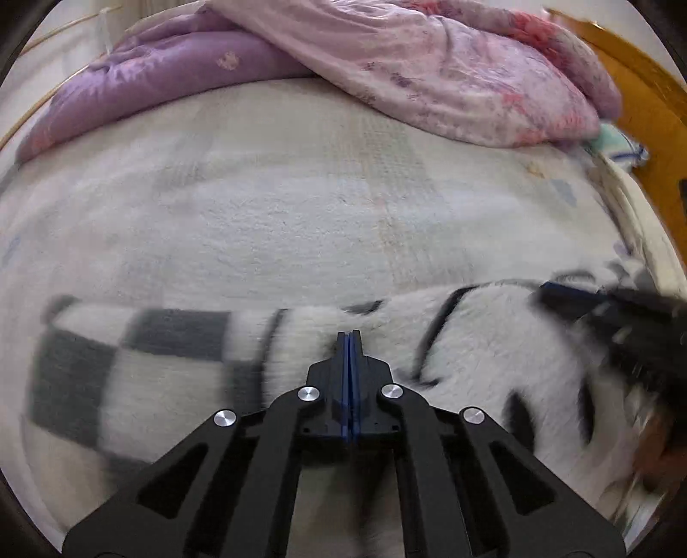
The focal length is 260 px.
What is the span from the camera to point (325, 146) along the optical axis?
0.806 feet

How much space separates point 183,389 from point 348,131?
0.293 meters

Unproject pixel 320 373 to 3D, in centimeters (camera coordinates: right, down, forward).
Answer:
(-0.9, 3.8, 9.4)

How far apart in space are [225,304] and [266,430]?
10.1cm

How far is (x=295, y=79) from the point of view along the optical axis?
1.122 ft

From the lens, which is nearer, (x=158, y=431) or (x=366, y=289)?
(x=158, y=431)

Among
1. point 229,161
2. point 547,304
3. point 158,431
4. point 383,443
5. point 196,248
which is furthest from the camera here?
point 229,161

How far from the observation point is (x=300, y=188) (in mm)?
202

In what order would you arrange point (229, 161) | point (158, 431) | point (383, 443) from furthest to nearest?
point (229, 161)
point (158, 431)
point (383, 443)

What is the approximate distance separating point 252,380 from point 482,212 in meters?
0.237

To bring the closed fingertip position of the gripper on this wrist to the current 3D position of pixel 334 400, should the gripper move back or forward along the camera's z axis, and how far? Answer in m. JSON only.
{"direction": "back", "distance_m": 0.052}

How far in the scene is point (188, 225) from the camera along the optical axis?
171mm

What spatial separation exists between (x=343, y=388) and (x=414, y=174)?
0.217 meters

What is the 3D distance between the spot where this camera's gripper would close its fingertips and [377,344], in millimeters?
18

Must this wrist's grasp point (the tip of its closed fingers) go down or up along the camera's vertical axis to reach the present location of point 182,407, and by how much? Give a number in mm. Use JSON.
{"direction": "down", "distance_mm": 37}

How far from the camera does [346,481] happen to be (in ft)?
0.322

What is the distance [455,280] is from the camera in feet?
0.574

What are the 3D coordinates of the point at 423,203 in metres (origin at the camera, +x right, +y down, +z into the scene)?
(0.069, -0.062, 0.215)

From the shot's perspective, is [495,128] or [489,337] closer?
[489,337]

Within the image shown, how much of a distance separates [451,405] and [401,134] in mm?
295

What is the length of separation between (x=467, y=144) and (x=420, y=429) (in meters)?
0.355

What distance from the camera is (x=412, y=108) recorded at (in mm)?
293

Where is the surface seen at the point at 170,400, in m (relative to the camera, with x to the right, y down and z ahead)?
(-0.094, 0.069, 0.106)

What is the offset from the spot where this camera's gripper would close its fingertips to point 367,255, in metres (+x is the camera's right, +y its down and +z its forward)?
(0.016, -0.048, 0.044)

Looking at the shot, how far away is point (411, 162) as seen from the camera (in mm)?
250

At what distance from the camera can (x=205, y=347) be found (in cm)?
12.6

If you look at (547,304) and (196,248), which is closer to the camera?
(547,304)
